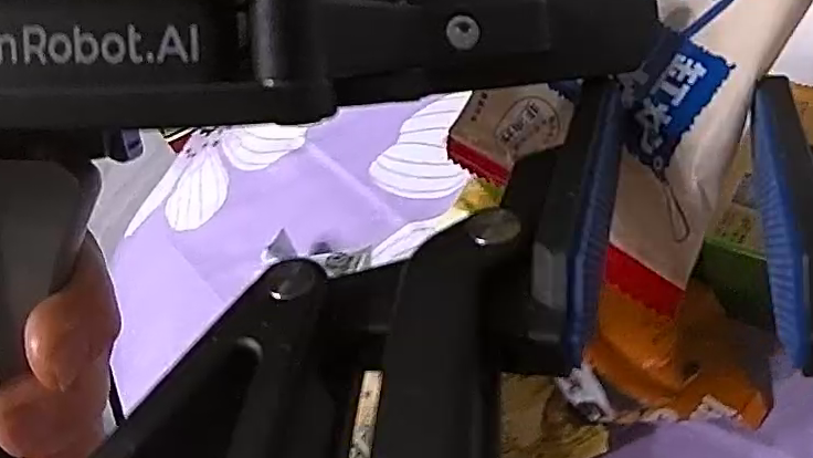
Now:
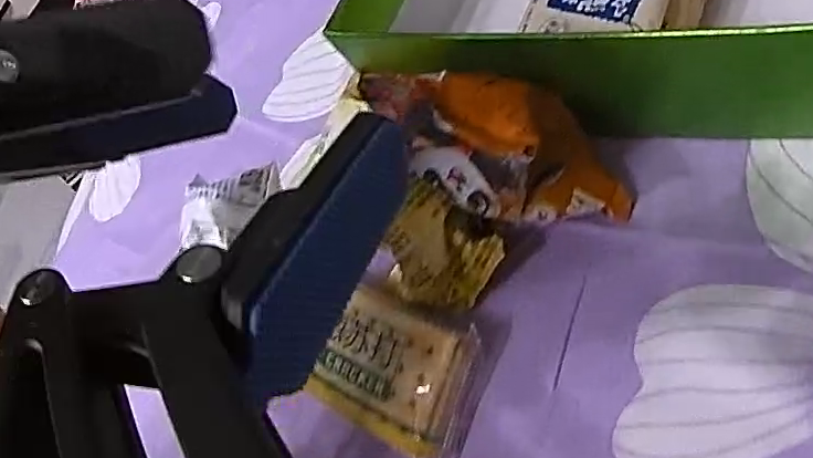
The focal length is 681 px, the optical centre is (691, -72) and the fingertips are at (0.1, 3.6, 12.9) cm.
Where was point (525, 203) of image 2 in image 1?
[644, 409]
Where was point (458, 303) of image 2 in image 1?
out of view
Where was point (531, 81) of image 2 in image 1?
[686, 280]
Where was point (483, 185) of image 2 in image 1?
[600, 397]
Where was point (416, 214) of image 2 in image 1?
[519, 391]
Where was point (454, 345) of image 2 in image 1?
out of view
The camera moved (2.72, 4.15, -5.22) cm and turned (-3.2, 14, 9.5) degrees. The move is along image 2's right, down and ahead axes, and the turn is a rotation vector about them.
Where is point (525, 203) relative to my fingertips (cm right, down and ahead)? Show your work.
In image 1: (644, 409)
Lens distortion: too large to triangulate
Depth by eye ≈ 22.6 cm
Right of the camera ≈ -6.0 cm
Down from the camera ≈ 9.9 cm
From the fingertips = (right, down, depth) − fingertips = (-6.0, 9.9, 22.6) − (0.1, 3.6, 12.9) = (-6.1, 6.3, 9.7) cm
Between the fingers? no
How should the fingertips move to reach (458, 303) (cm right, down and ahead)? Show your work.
In image 1: out of view, so can't triangulate
Depth by eye ≈ 22.3 cm
Right of the camera ≈ -9.0 cm
Down from the camera ≈ 14.5 cm
From the fingertips = (right, down, depth) − fingertips = (-9.0, 14.5, 22.3) − (0.1, 3.6, 12.9) = (-9.1, 10.9, 9.4) cm
Between the fingers? no
